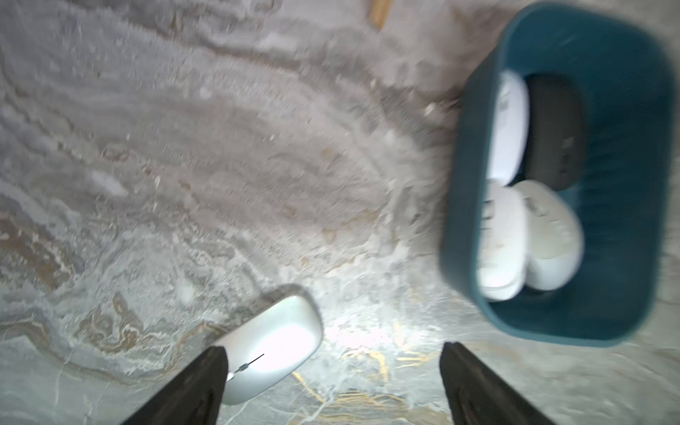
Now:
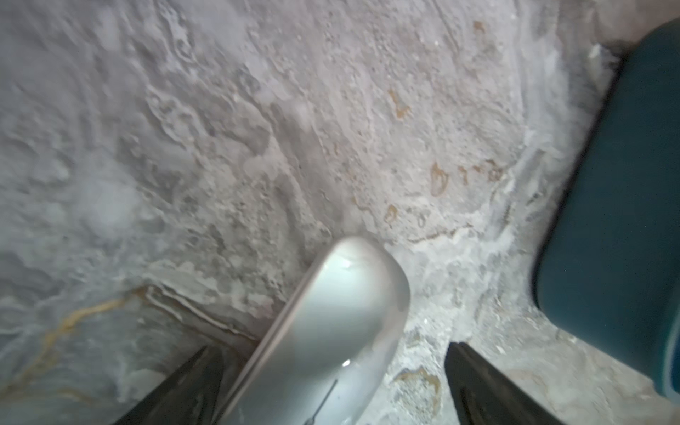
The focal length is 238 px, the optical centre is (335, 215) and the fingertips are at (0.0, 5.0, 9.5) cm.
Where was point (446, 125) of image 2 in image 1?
[323, 206]
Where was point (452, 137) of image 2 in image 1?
[330, 210]
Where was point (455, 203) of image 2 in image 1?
[347, 243]
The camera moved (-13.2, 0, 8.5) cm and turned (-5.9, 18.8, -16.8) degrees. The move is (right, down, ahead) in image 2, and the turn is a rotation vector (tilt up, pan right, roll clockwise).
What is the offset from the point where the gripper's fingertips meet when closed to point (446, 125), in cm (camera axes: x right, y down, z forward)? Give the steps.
Match in image 1: (323, 206)
Lens distortion: small
Without the rotation = (323, 206) rotated by (5.9, -18.8, 16.8) degrees = (248, 164)
Shift in x = 248 - 446 = -198 px
Pixels from centre = 248 - 335 = -87 px
Depth = (focal length * move right - pixels from centre * move ahead) / shift = (238 * (-13.2) - (-87) * 8.5) / (-198) = (-3141.6 - (-739.5)) / (-198) = -2402.1 / (-198) = 12.1 cm
Right of the camera: about 5.6 cm
Down from the camera: about -4.3 cm
Offset = (right, down, depth) - fingertips = (5.6, -4.3, 12.1) - (0.0, 5.0, 9.5) = (5.6, -9.3, 2.6) cm
Between the fingers? no
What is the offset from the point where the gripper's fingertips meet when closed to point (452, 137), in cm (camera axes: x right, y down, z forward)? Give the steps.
Match in image 1: (330, 210)
Lens distortion: small
Without the rotation = (330, 210) rotated by (5.9, -18.8, 16.8) degrees = (255, 171)
Shift in x = 255 - 452 = -197 px
Pixels from centre = 255 - 335 = -80 px
Depth = (focal length * move right - pixels from centre * move ahead) / shift = (238 * (-13.2) - (-80) * 8.5) / (-197) = (-3141.6 - (-680)) / (-197) = -2461.6 / (-197) = 12.5 cm
Right of the camera: about 6.2 cm
Down from the camera: about -3.8 cm
Offset = (right, down, depth) - fingertips = (6.2, -3.8, 12.5) - (0.0, 5.0, 9.5) = (6.2, -8.8, 3.0) cm
Between the fingers? no
